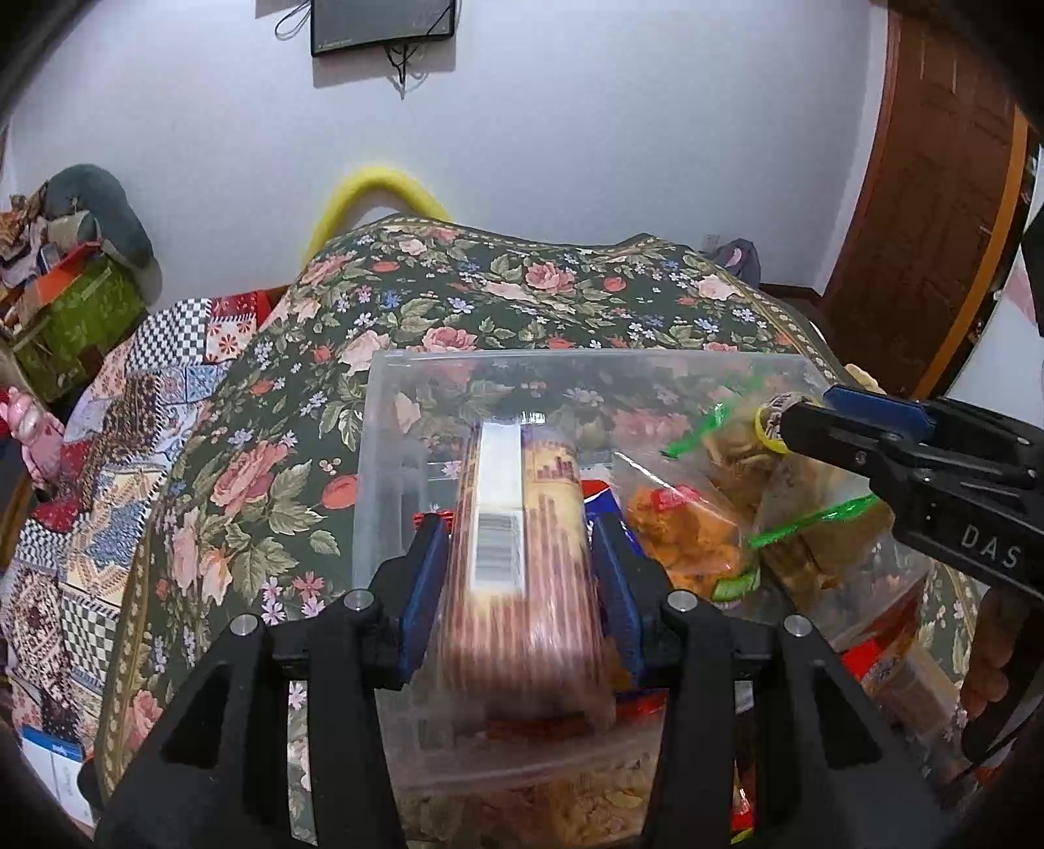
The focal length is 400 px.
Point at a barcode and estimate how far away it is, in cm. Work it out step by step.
Location: (498, 531)
Edges: (474, 552), (522, 552)
Size in the image = 522 − 474 = 48 px
True size ≈ 1.3 cm
Depth = focal length × true size / size in the image = 400 × 1.3 / 48 = 10.8 cm
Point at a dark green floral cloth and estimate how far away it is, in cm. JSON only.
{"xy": [252, 520], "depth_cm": 18.3}
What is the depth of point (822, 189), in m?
1.254
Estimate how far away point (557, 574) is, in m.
0.101
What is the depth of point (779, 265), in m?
1.575
